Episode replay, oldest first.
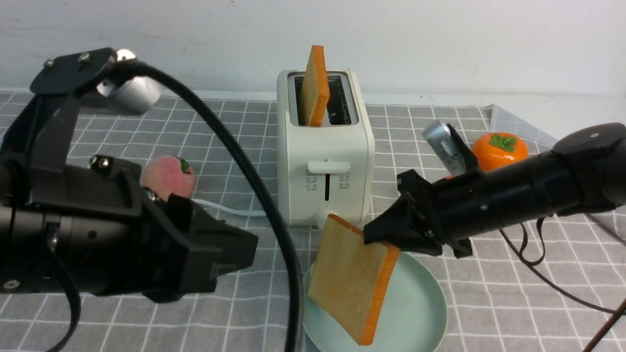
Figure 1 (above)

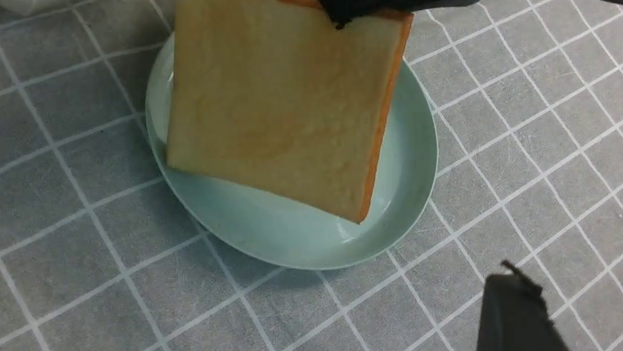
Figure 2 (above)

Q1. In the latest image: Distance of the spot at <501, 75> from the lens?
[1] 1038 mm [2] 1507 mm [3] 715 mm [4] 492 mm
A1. [4]

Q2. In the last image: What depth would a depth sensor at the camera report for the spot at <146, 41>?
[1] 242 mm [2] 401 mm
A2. [2]

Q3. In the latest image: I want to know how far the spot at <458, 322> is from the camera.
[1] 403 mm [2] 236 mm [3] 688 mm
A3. [1]

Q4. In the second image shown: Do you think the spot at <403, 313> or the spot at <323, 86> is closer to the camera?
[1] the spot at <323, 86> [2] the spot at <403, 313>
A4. [1]

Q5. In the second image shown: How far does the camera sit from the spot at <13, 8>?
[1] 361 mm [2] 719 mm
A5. [1]

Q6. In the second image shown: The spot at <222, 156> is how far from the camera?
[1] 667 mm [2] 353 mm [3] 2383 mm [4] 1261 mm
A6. [2]

